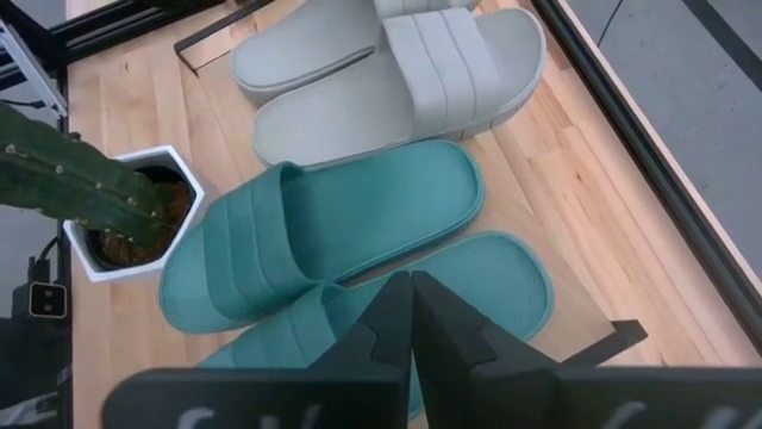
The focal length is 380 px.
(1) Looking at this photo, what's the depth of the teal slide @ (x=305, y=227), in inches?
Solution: 11.5 in.
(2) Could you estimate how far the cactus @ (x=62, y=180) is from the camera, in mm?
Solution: 273 mm.
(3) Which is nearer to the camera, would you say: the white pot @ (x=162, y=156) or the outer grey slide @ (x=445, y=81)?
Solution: The outer grey slide.
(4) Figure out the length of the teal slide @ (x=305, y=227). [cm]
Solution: 26.0 cm.
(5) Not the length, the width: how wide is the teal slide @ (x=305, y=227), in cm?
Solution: 9.7 cm.
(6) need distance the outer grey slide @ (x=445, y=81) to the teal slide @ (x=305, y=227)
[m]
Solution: 0.150 m.
